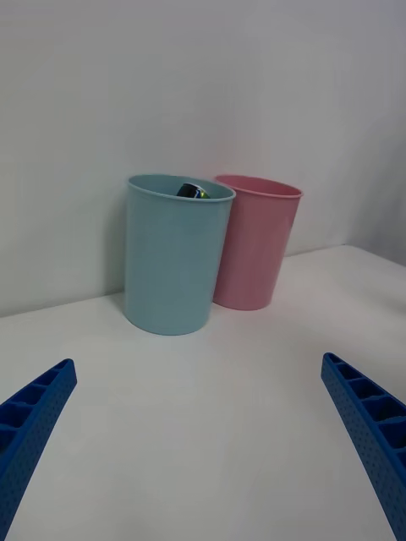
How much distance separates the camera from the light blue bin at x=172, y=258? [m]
0.450m

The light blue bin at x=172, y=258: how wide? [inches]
5.4in

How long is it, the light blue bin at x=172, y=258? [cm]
26.4cm

